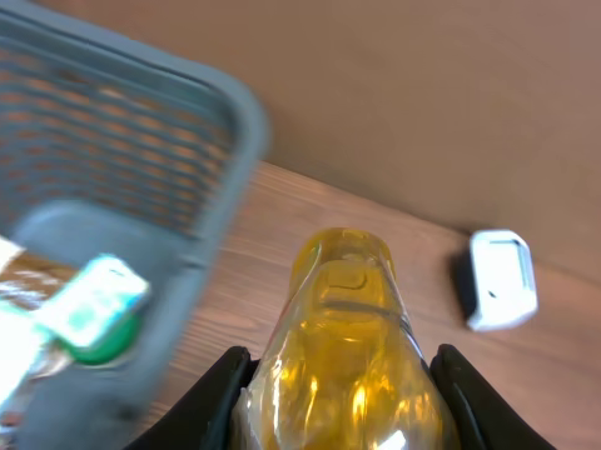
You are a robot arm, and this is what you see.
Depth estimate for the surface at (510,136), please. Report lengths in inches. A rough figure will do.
20in, roughly.
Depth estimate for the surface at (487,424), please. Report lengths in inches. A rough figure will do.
About 2in from the camera.
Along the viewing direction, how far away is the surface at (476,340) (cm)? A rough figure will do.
Roughly 57cm from the viewpoint.
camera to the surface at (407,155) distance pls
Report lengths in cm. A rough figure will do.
Looks like 58cm.
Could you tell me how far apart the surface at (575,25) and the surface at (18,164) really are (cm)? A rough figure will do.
Looks like 59cm.
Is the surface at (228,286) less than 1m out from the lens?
yes
